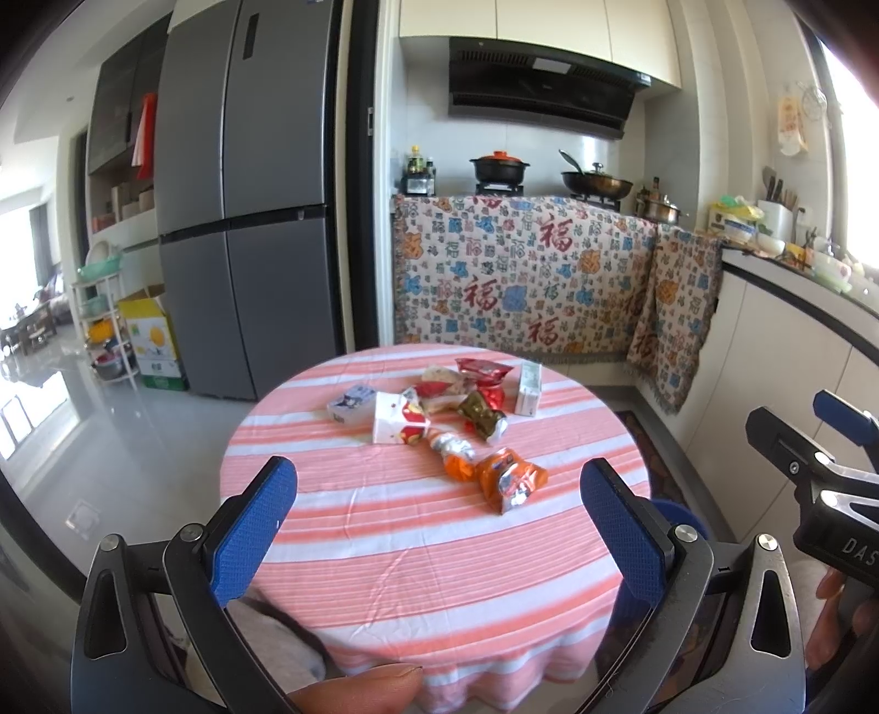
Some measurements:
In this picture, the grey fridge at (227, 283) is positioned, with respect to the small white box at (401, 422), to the left.
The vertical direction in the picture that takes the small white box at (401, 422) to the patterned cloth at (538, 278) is up.
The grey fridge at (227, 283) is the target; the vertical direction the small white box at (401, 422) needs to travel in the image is up.
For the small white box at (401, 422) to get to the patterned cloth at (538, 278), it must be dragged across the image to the right.
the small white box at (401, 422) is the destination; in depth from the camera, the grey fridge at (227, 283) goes closer
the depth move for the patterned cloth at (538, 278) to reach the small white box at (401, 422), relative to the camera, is closer
